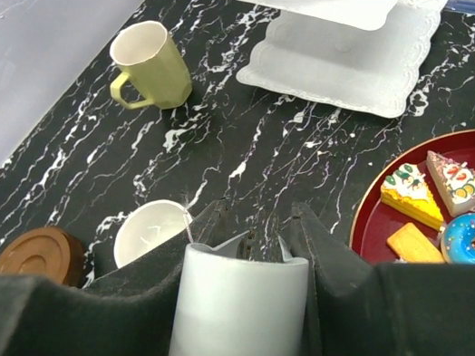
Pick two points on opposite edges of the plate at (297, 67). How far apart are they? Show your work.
Actual size ~ 24.3 cm
Edges: (271, 22), (425, 56)
Apparent size = sqrt((425 - 271)**2 + (56 - 22)**2) = 158 px
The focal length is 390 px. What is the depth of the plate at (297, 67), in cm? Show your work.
Depth = focal length * actual size / apparent size = 390 * 24.3 / 158 = 60.0 cm
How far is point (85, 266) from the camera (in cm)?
49.8
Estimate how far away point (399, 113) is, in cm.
49.2
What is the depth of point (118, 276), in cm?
7.8
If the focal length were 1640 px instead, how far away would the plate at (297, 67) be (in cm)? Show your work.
Depth = focal length * actual size / apparent size = 1640 * 24.3 / 158 = 252.2 cm
